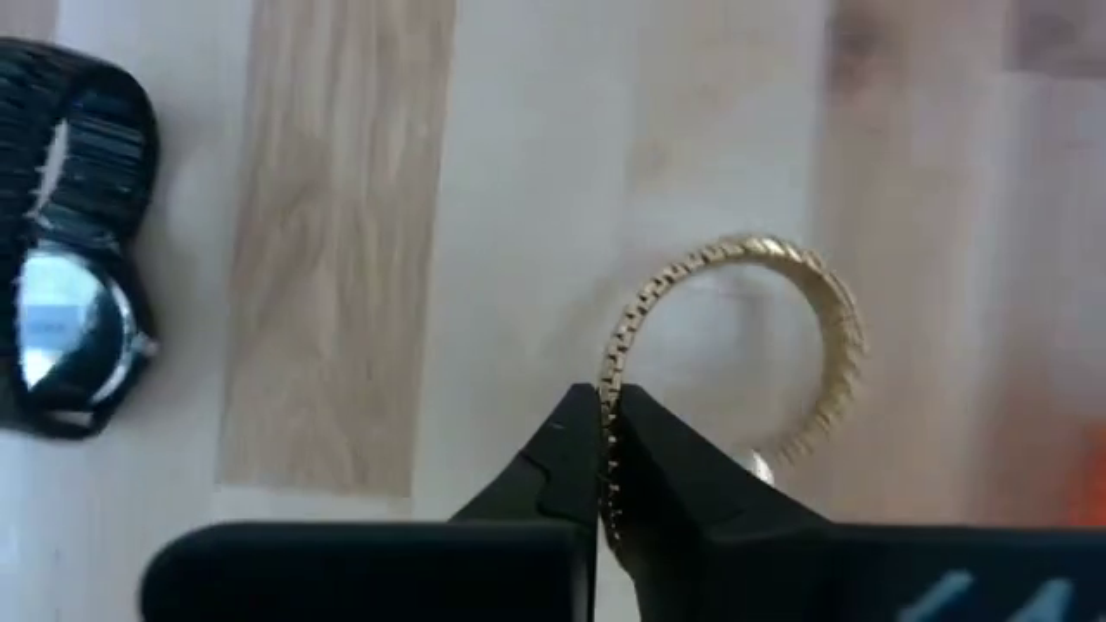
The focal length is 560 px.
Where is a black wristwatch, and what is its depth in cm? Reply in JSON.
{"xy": [78, 346], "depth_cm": 11.7}
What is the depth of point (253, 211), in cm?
12.7
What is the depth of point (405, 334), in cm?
12.8
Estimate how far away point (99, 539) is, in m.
0.128
